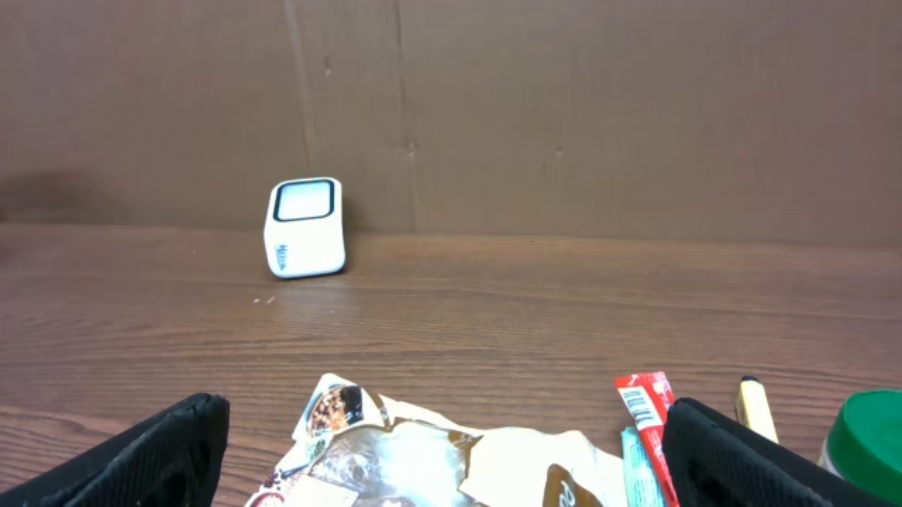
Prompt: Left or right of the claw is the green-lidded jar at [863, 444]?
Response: Right

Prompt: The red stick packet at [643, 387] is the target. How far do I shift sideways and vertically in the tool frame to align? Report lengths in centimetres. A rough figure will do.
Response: Right: 13 centimetres; down: 13 centimetres

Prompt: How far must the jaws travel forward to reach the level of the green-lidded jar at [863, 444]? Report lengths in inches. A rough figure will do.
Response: Around 3 inches

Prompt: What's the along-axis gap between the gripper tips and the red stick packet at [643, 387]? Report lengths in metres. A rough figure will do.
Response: Around 0.16 metres

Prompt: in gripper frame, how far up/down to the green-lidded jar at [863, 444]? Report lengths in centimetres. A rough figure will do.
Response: Down: 9 centimetres

